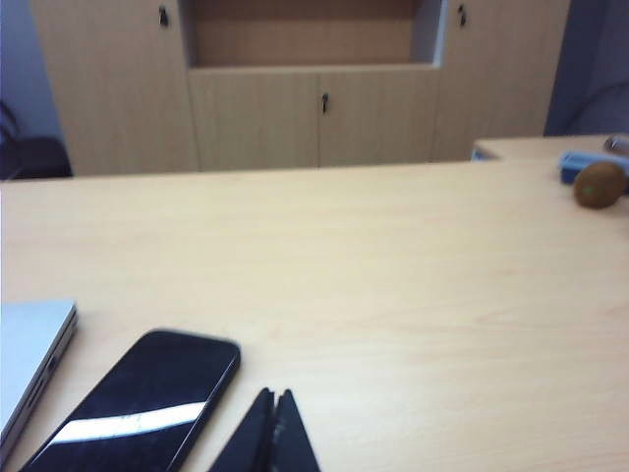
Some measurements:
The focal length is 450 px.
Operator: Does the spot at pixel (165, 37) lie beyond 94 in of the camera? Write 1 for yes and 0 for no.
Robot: 0
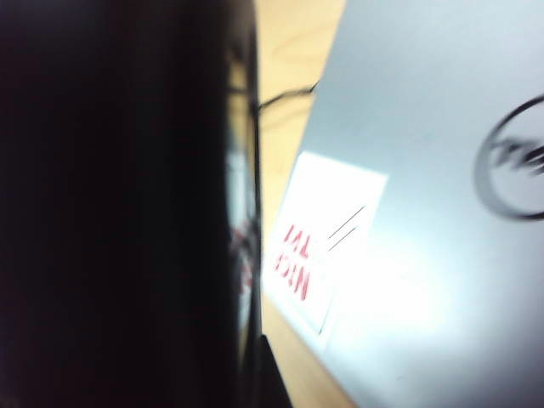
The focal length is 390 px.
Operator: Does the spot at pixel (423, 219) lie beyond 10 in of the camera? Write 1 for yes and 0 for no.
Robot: 0
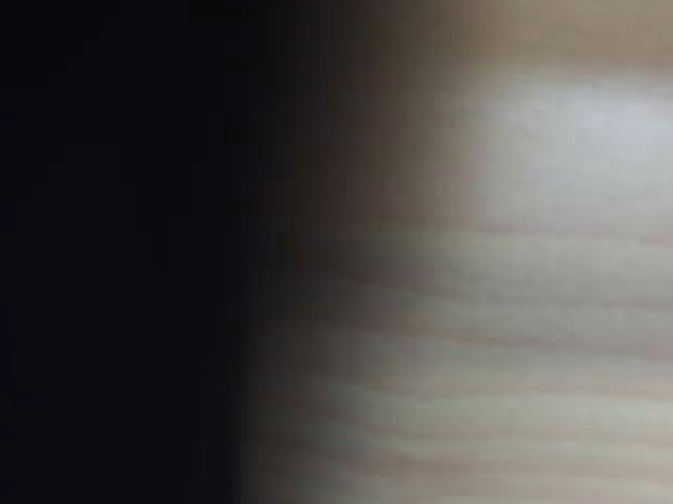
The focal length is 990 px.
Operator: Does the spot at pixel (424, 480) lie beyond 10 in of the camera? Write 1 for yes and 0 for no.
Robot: 0
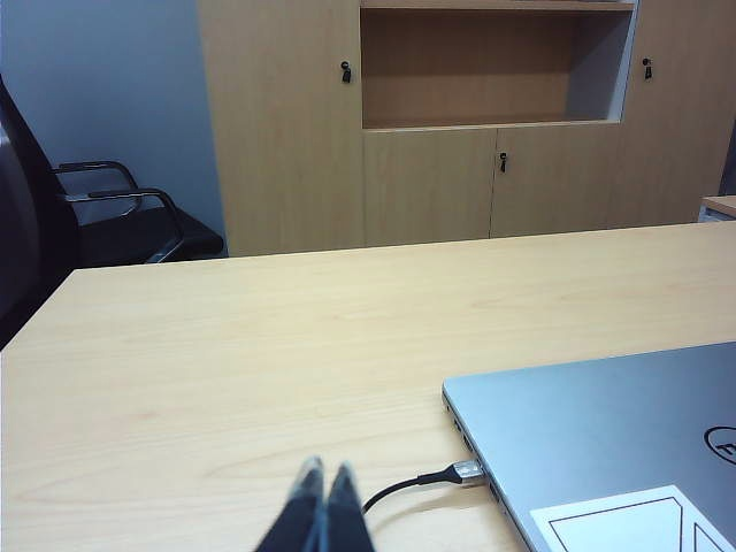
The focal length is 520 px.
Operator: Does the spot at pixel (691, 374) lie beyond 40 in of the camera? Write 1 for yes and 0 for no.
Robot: 0
